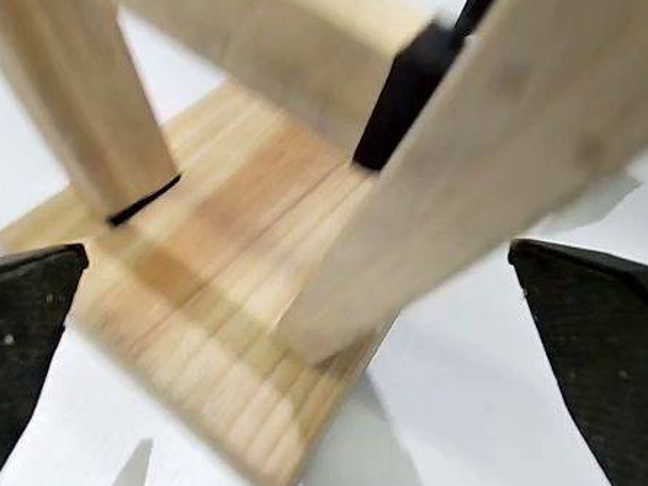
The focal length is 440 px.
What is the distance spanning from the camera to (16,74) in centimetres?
12.9

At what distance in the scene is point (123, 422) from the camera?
0.518ft

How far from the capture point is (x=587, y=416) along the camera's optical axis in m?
0.073

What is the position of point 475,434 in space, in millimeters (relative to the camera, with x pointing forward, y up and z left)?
(173, -76, -60)

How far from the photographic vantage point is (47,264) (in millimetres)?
85

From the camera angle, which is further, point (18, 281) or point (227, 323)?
point (227, 323)

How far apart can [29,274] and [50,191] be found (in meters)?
0.168

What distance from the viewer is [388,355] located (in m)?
0.189

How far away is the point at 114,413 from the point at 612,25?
0.177 meters

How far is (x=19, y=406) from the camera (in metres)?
0.076

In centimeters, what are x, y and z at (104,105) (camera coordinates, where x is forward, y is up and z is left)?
(15.1, 4.7, 7.5)

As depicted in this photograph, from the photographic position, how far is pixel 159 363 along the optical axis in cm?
16.1

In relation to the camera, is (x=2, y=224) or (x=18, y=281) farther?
(x=2, y=224)

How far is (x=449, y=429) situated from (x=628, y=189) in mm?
209

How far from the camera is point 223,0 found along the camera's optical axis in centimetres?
8.0

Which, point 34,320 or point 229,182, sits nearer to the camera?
point 34,320

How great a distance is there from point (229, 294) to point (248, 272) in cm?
1.3

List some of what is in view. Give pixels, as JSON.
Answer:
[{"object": "dark notch", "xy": [398, 96]}]
